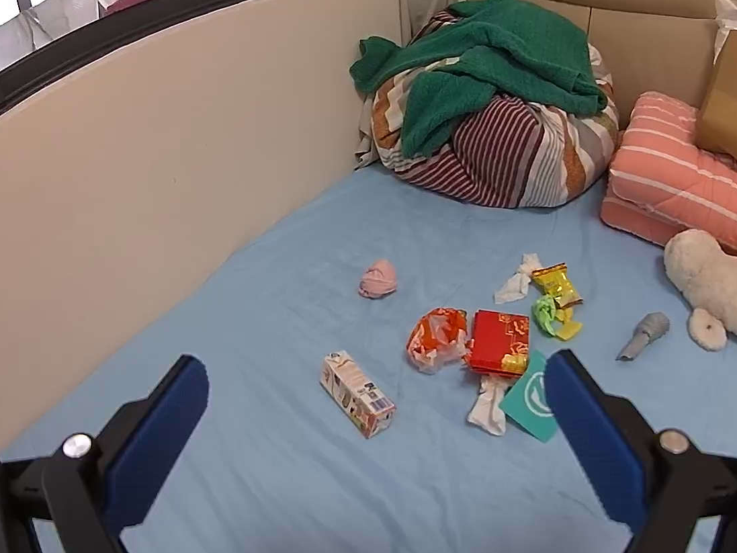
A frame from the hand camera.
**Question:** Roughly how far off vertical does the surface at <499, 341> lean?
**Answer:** 76°

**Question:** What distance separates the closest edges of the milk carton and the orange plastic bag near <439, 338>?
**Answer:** 67 millimeters

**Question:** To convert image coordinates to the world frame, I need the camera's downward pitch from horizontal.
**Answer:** 43°

